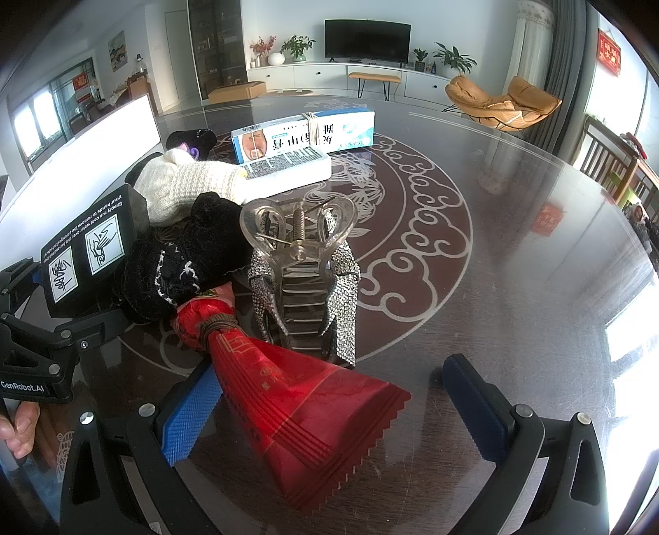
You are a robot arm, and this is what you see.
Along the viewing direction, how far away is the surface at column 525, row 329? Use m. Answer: 0.128 m
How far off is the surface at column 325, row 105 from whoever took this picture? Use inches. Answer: 14.6 in
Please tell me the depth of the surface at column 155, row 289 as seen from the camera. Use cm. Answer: 10.8 cm
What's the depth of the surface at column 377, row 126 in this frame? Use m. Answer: 0.310 m
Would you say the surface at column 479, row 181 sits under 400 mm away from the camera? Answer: yes
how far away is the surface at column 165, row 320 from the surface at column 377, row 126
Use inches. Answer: 13.8 in
